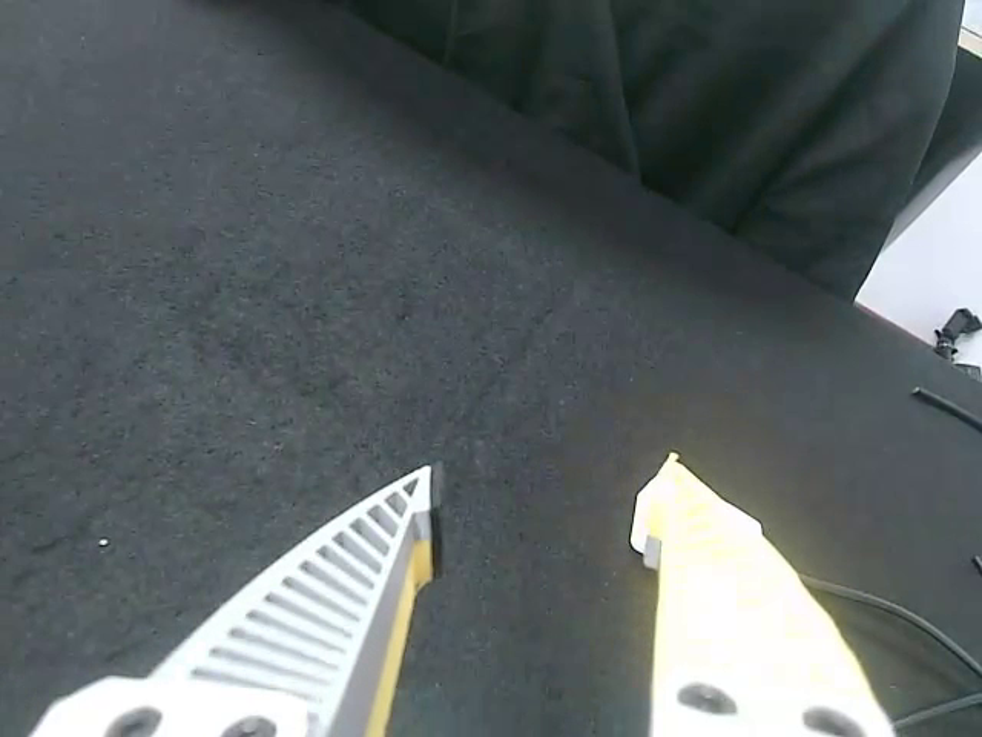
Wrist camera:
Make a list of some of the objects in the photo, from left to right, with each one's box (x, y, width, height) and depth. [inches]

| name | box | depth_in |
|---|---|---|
| black cable | [799, 576, 183, 103] | 11.6 |
| black cable | [893, 692, 89, 37] | 10.9 |
| black cable | [911, 387, 71, 44] | 15.7 |

